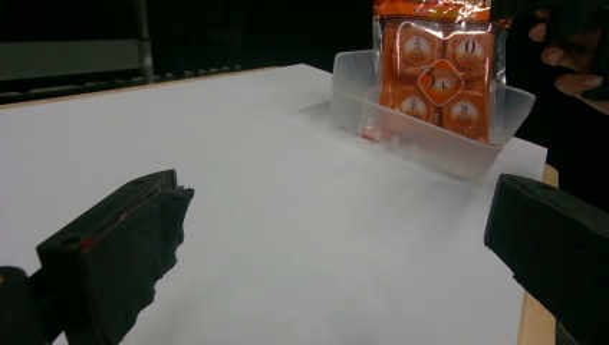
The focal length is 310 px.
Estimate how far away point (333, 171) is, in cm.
34.1
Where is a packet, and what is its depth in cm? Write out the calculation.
Position in the image: (438, 38)
Endpoints: (377, 71), (503, 71)
Size in the image = 503 - 377 = 126 px
Physical size ≈ 15.3 cm
Distance = focal length × physical size / size in the image = 310 × 15.3 / 126 = 37.6 cm
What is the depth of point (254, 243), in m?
0.23
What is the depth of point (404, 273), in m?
0.23
